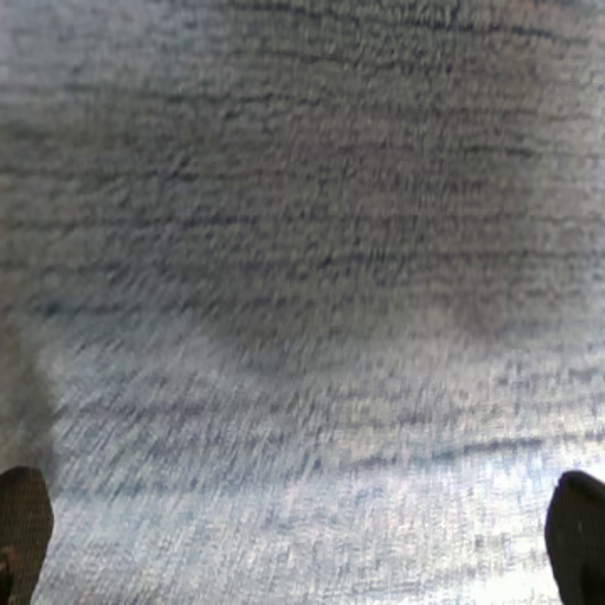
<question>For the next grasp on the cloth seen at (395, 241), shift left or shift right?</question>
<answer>Right</answer>
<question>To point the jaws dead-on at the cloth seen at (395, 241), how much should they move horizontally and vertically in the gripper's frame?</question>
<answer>Right by 0.9 inches, then up by 1.3 inches</answer>
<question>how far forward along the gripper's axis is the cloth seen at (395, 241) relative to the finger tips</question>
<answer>1.5 inches</answer>
